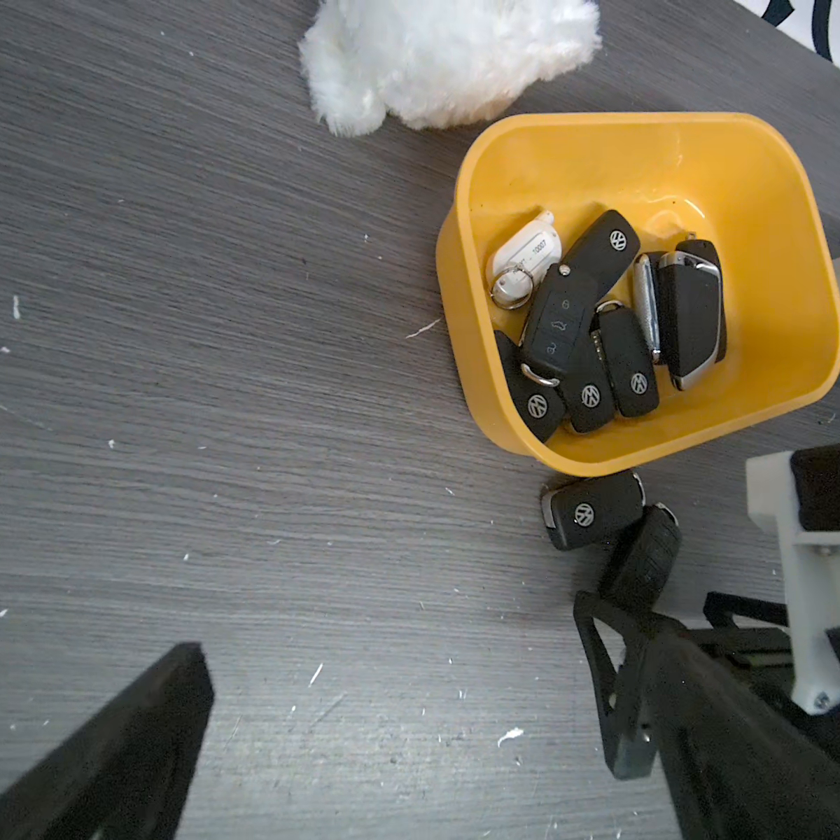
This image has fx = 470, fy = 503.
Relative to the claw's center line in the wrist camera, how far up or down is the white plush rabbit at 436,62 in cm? up by 12.4
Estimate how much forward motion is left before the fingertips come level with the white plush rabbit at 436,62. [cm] 20.4
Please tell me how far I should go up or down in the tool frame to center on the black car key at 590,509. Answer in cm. down by 8.3
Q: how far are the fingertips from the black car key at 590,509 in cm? 19.9
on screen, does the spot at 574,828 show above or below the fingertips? below
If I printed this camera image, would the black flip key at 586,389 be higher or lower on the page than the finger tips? higher
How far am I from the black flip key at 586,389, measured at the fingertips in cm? 21.2
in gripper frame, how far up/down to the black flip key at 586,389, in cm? down by 2.7
